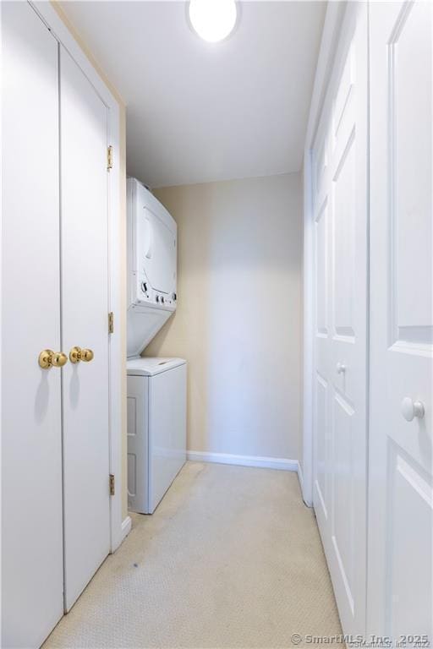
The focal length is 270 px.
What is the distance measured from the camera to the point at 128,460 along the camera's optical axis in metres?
1.64

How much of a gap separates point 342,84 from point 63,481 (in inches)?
70.1

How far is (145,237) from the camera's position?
1744mm

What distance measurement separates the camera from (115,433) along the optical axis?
1.36 metres

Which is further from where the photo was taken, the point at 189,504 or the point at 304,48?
the point at 189,504

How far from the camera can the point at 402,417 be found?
1.75ft

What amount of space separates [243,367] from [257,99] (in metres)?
1.76

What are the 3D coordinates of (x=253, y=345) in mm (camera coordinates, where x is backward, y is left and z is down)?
(-2252, -306, 173)

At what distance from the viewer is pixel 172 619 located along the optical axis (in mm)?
1025

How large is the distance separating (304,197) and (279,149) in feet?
1.30

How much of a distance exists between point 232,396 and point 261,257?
1.19 metres

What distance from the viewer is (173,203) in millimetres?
2387

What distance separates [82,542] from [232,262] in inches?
77.2

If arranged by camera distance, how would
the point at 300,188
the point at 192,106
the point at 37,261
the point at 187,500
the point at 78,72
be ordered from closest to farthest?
the point at 37,261
the point at 78,72
the point at 192,106
the point at 187,500
the point at 300,188

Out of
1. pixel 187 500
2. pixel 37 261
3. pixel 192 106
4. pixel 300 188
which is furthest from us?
pixel 300 188

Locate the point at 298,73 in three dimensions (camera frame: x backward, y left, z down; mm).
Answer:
(-1279, -386, -1190)

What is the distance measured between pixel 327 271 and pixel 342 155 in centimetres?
47

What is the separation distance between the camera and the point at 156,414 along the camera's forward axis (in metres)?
1.70

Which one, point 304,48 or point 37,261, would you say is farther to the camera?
point 304,48

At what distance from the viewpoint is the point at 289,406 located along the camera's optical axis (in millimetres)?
2182

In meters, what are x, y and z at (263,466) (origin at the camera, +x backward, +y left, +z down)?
(-2.20, -0.38, 1.16)

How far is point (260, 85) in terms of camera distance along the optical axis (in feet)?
4.42

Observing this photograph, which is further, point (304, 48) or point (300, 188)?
point (300, 188)
